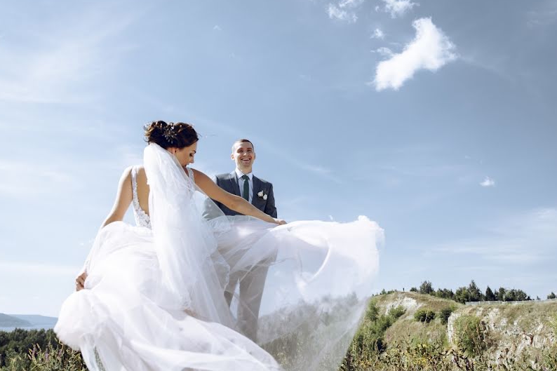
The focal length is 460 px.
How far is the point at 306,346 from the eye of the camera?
4651 millimetres

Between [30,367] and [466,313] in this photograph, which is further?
[466,313]

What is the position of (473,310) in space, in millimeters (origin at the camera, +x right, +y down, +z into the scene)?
(13815, 8849, 33352)

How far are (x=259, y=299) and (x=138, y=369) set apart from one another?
4.95ft

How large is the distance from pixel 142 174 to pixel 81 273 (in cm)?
108

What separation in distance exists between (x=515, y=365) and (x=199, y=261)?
16.9 ft

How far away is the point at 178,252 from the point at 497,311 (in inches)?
1296

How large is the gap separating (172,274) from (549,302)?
104 feet

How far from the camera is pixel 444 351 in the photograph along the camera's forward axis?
782 centimetres

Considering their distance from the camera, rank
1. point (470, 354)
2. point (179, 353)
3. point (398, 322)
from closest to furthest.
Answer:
point (179, 353) < point (470, 354) < point (398, 322)

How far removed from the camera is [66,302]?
3.76 m

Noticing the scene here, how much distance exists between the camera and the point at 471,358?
301 inches

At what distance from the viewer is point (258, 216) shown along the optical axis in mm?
5071

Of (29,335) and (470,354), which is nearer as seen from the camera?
(470,354)

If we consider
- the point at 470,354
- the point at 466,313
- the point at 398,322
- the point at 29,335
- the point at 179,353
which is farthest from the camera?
the point at 398,322

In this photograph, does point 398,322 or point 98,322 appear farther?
point 398,322

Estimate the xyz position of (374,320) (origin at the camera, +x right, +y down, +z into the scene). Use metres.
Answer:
(8.47, 11.94, 41.24)

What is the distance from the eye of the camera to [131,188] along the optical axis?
15.0ft

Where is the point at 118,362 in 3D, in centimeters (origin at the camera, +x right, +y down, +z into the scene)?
(-125, 139, 361)

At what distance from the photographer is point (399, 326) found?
38.6m

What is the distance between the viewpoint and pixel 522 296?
121 ft

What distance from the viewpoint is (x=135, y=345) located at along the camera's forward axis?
3.47 meters

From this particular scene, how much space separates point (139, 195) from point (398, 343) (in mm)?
6274
